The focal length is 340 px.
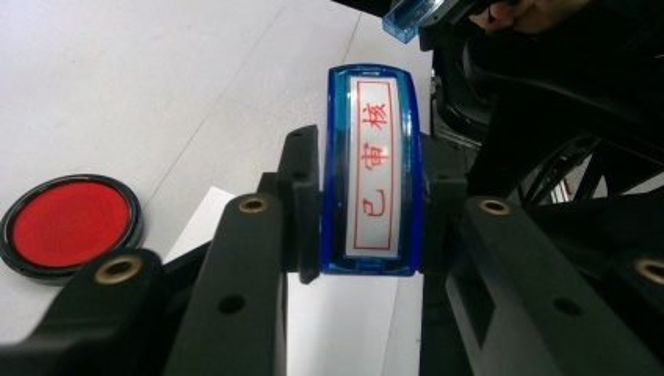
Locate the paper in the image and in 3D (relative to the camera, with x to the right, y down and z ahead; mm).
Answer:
[337,329], at (3, 88, 211)

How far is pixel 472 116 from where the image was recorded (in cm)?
79.2

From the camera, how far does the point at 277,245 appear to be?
0.216 feet

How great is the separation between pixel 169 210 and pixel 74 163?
73 mm

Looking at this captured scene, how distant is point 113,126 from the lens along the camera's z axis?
25.4 centimetres

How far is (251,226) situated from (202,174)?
0.644 ft

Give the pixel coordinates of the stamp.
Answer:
(373, 168)

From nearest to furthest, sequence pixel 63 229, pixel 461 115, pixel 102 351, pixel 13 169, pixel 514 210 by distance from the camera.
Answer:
1. pixel 102 351
2. pixel 514 210
3. pixel 63 229
4. pixel 13 169
5. pixel 461 115

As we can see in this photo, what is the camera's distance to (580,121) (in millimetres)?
314

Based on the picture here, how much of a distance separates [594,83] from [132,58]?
16.21 inches

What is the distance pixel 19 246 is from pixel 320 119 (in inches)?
8.98

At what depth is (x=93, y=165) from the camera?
23.2 cm

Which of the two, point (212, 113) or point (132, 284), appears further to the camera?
point (212, 113)

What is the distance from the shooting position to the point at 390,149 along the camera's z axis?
8.4cm

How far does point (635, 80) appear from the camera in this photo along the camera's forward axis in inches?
11.60

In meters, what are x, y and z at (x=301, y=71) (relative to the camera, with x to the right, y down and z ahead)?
(-0.032, -0.121, 0.351)

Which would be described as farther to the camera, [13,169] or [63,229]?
[13,169]

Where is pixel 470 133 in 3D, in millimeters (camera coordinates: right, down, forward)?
(338, -132, 827)

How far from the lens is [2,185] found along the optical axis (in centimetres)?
20.9
